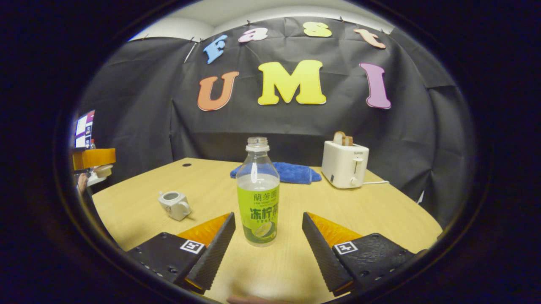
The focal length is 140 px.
In terms of distance to the camera, which is greater: the spot at (291, 188) or the spot at (282, 235)?
the spot at (291, 188)
Now determine: the spot at (217, 232) or the spot at (352, 227), which is farther from the camera?
the spot at (352, 227)
What's the depth of the spot at (266, 106) in this frame? I need it in centimeters.
74.2 centimeters
How far from the spot at (282, 235) is the spot at (266, 106)? I need it in centimeters.
74.2 centimeters
Determine whether the spot at (217, 192) is located at a distance greater than 100 centimeters from the camera.
no
